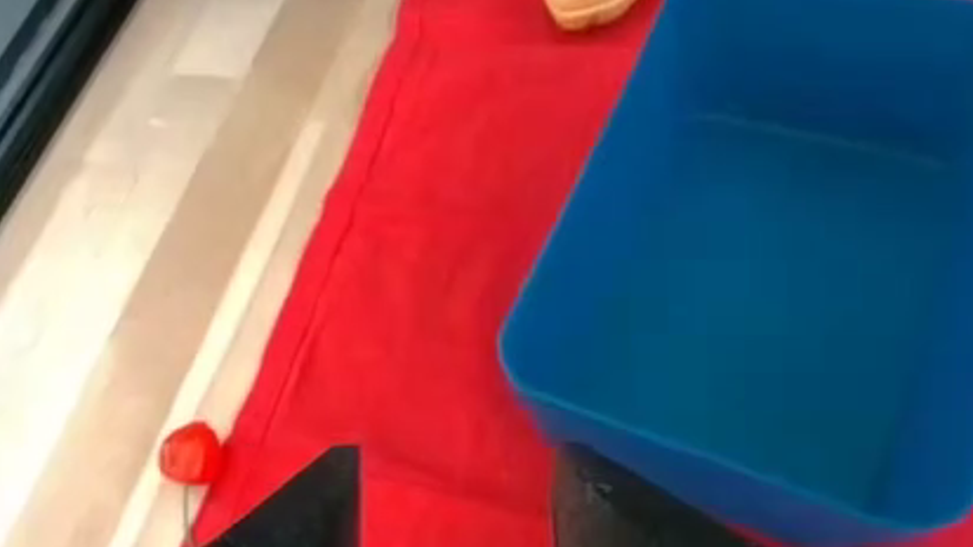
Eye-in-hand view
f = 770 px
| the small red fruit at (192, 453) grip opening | 2.4 centimetres |
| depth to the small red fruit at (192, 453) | 28.6 centimetres |
